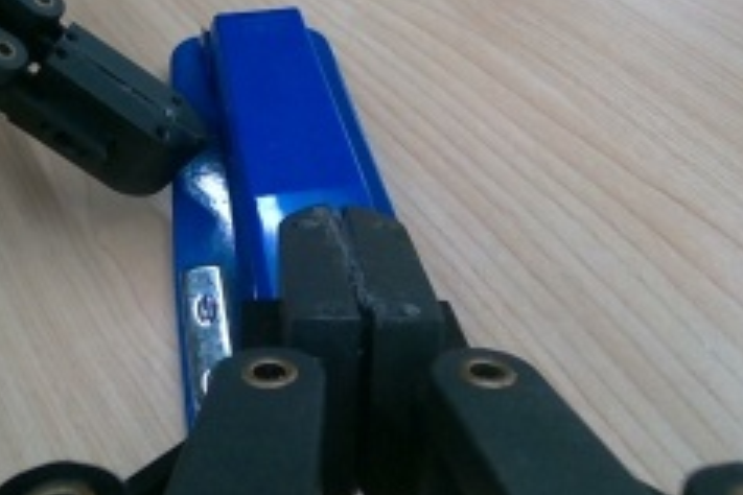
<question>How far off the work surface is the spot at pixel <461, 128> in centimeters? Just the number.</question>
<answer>0.0</answer>
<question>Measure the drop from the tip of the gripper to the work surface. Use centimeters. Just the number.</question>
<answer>5.0</answer>
